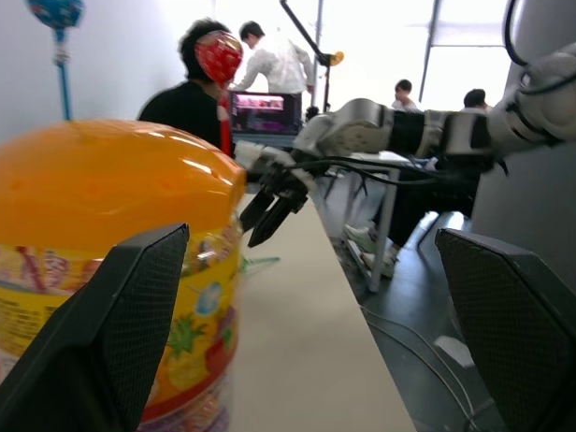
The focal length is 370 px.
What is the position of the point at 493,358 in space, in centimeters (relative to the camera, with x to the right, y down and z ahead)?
(4.3, 3.0, 7.6)

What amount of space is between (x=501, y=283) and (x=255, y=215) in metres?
0.368

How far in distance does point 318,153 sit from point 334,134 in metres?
0.030

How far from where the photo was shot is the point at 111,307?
60 mm

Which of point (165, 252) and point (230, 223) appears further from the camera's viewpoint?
point (230, 223)

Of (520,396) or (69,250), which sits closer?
(520,396)

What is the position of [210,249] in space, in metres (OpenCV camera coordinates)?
(-0.038, 0.016, 0.182)

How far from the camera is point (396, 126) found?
408 mm

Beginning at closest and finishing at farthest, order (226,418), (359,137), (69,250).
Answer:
(69,250), (226,418), (359,137)

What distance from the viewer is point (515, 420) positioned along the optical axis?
0.069 meters

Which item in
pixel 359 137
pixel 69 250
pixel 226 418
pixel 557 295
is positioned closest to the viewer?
pixel 557 295

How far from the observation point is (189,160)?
181 mm

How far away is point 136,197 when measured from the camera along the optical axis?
0.519 ft

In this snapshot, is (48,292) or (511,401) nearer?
(511,401)

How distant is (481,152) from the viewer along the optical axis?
15.20 inches

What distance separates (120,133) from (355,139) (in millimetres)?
286

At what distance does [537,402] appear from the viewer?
64 millimetres

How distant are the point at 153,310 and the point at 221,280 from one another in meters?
0.118

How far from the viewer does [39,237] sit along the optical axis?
157mm

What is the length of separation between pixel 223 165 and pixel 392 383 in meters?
0.285

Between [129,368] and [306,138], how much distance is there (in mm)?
393

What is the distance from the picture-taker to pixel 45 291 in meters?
0.163

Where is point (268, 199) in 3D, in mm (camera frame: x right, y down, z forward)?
(-22, -19, 424)
